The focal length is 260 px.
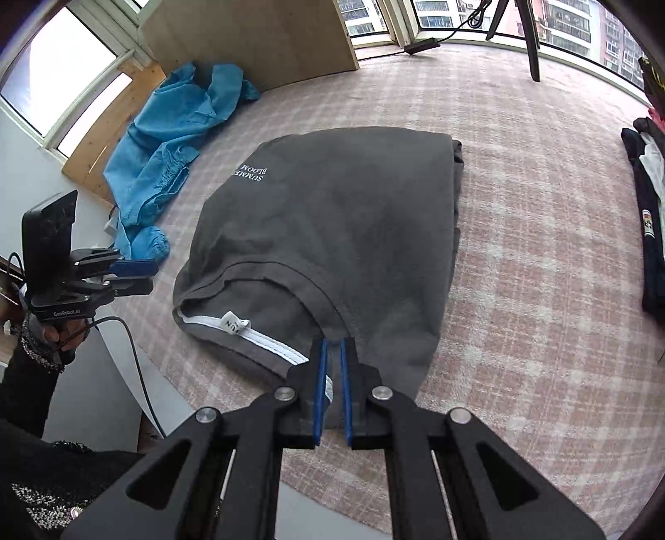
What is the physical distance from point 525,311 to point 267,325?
17.3cm

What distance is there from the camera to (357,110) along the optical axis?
0.922 ft

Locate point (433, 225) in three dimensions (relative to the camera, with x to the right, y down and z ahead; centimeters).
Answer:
(5.8, -2.9, 13.5)

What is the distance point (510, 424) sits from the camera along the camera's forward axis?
11.0 cm

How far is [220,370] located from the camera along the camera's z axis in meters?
0.210

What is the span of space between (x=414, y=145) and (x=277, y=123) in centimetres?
28.0

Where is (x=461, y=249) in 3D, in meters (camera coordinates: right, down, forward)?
(0.094, -0.019, 0.168)

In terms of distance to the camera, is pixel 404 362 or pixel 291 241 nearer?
pixel 404 362

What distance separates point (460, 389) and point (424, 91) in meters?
0.337

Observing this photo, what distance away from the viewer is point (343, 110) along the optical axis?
0.293 meters

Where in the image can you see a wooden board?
(257, 38)

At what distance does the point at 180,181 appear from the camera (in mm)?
401

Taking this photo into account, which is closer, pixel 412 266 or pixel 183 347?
pixel 412 266

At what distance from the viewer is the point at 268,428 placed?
0.199ft

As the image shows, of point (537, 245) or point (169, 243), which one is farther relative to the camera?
point (169, 243)

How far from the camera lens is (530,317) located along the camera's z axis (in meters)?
0.130

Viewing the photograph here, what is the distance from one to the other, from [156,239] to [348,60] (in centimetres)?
43.7

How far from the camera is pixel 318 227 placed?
0.537ft

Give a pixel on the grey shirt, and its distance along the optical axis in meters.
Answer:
[345,215], 0.158 meters
